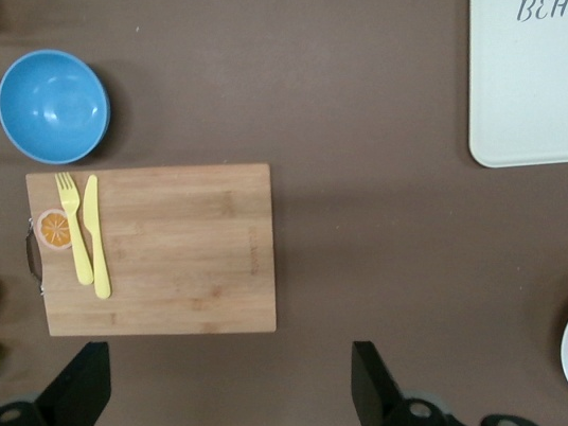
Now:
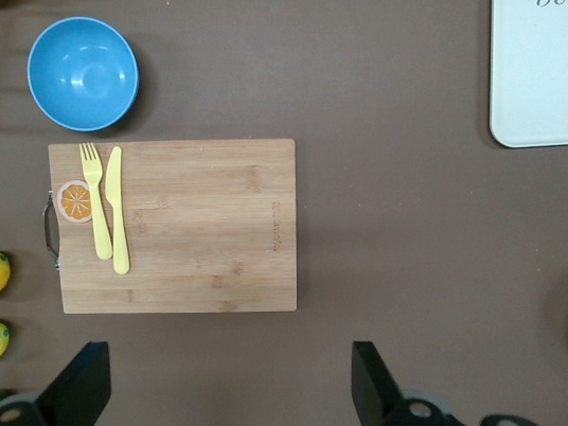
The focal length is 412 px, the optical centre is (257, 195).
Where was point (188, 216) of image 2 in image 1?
[165, 242]
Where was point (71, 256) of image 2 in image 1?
[54, 282]
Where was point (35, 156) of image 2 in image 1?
[14, 184]
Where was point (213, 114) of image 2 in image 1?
[187, 140]
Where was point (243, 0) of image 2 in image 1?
[213, 24]
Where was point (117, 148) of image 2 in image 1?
[92, 177]
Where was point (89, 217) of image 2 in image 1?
[69, 244]
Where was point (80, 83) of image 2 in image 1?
[52, 115]
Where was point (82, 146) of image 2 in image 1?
[58, 176]
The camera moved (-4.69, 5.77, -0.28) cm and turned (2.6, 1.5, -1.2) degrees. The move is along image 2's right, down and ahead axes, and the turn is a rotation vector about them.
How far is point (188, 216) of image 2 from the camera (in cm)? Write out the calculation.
Same point in image 1: (165, 242)
Lens distortion: small
Corrected for the turn = (165, 242) rotated by (-2.6, -1.5, 1.2) degrees = (152, 259)
Disparity in y = 259 - 216 = 43 px
Pixels from centre = 259 - 195 = 64 px
Depth = (focal length × move down - pixels from centre × move ahead) / disparity = (412 × 5.77 - 64 × (-0.28)) / 43 = (2377.24 - (-17.92)) / 43 = 2395.16 / 43 = 55.7 cm
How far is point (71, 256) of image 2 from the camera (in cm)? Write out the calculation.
Same point in image 1: (54, 282)
Lens distortion: small
Corrected for the turn = (54, 282) rotated by (-2.6, -1.5, 1.2) degrees = (36, 299)
Disparity in y = 299 - 256 = 43 px
Pixels from centre = 299 - 195 = 104 px
Depth = (focal length × move down - pixels from centre × move ahead) / disparity = (412 × 5.77 - 104 × (-0.28)) / 43 = (2377.24 - (-29.12)) / 43 = 2406.36 / 43 = 56.0 cm
